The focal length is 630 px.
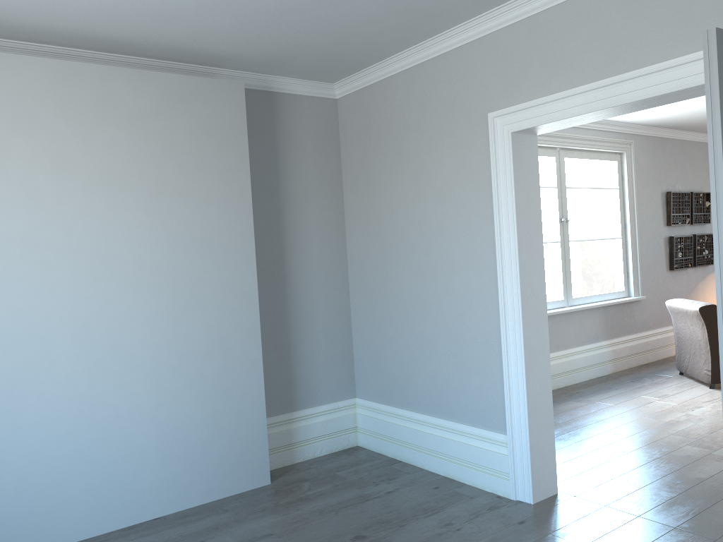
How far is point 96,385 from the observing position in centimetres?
345

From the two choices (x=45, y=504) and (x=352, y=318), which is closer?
(x=45, y=504)

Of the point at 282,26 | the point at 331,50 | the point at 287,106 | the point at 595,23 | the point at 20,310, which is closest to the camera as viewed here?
the point at 595,23

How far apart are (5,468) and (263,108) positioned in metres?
2.71

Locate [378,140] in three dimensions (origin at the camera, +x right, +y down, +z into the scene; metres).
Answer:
(0.12, -0.89, 4.42)

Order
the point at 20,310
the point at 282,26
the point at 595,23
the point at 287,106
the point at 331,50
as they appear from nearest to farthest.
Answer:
the point at 595,23 → the point at 20,310 → the point at 282,26 → the point at 331,50 → the point at 287,106

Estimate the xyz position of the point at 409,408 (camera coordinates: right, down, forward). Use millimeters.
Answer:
(329, 976, 4320)

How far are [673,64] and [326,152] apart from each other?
8.48 feet

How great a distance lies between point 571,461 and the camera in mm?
4136

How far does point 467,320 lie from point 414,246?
65 cm

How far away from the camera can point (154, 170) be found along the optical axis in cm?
367

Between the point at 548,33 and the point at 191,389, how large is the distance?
9.28 feet

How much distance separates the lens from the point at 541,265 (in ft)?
11.7

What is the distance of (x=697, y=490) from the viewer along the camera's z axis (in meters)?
3.53

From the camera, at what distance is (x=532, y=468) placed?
11.4 feet

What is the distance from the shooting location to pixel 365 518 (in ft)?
11.3

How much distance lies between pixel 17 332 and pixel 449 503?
2.51 metres

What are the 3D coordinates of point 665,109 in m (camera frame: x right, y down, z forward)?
(3.09, -1.61, 6.37)

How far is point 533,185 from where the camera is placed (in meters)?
3.55

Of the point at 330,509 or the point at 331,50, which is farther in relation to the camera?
the point at 331,50

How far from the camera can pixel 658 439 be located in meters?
4.47

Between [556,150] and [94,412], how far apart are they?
500 centimetres
